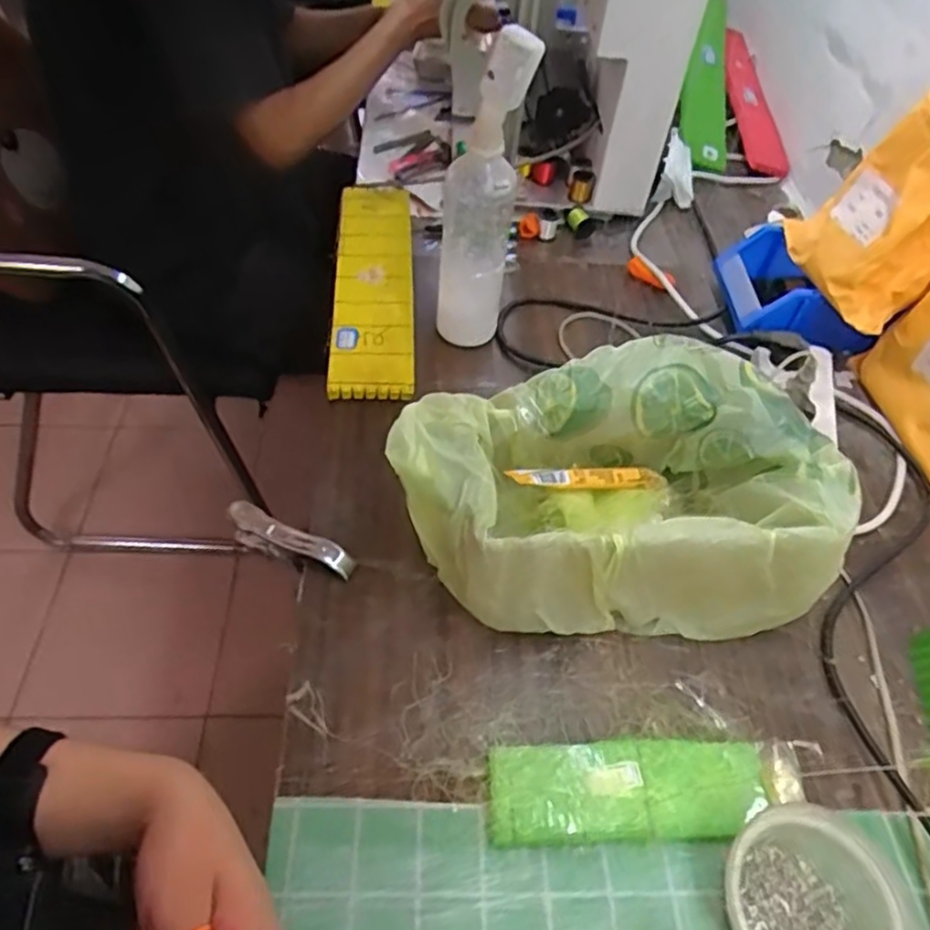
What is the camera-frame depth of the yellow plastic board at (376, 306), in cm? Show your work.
Edge pixels: (370, 188), (370, 400)
Physical span across the view ≈ 23.6 cm
Apparent span = 400 - 188 = 212 px
Focal length ≈ 690 px
Distance = focal length × physical span / apparent span = 690 × 23.6 / 212 = 76.8 cm
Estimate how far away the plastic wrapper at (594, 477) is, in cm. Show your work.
Edge pixels: (510, 479), (663, 479)
Physical span across the view ≈ 11.7 cm
Apparent span = 663 - 510 = 153 px
Distance = focal length × physical span / apparent span = 690 × 11.7 / 153 = 52.8 cm
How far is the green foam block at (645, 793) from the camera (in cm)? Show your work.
Edge pixels: (488, 796), (763, 784)
Physical span across the view ≈ 17.5 cm
Apparent span = √((763 - 488)² + (796 - 784)²) = 275 px
Distance = focal length × physical span / apparent span = 690 × 17.5 / 275 = 43.9 cm
